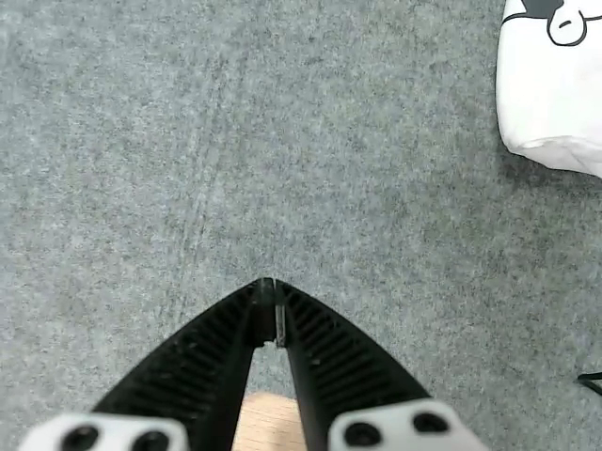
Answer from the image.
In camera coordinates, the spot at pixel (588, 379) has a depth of 0.269 meters.
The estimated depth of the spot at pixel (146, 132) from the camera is 0.275 meters.
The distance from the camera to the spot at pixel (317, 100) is 0.273 meters.
